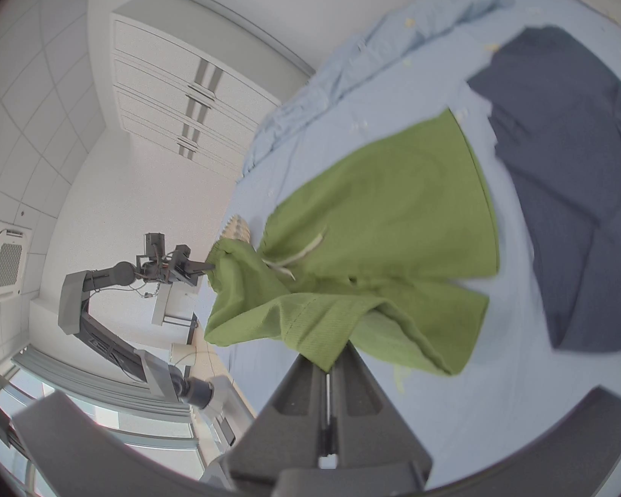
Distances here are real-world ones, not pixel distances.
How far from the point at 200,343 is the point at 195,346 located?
296 millimetres

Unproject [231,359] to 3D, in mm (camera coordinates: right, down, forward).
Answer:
(-230, 322, 509)

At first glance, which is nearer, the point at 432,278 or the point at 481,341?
the point at 481,341

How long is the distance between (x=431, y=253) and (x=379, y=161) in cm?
19.2

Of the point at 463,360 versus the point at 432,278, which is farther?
the point at 432,278

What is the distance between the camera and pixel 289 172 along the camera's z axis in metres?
0.624

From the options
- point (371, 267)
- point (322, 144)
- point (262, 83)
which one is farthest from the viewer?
point (262, 83)

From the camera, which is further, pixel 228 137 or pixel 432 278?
pixel 228 137

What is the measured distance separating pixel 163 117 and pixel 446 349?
2.427m

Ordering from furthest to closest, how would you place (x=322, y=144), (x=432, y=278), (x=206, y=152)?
1. (x=206, y=152)
2. (x=322, y=144)
3. (x=432, y=278)

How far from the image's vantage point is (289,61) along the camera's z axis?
1206 mm

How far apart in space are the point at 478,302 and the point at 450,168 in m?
0.170

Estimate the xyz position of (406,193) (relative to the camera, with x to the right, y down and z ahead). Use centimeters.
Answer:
(13.5, -7.7, 25.2)

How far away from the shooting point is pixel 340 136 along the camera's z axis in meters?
0.445

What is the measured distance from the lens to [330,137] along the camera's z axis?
1.592 feet

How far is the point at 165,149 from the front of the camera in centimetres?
198.3

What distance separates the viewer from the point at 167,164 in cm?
213.4

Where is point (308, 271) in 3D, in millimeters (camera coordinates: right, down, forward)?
(-4, 39, 330)

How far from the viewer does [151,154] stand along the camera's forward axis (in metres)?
1.997

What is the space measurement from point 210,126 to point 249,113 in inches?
18.80

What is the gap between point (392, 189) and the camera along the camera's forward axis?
0.273m

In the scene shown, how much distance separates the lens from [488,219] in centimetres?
15.8

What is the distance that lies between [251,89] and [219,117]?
46.8cm
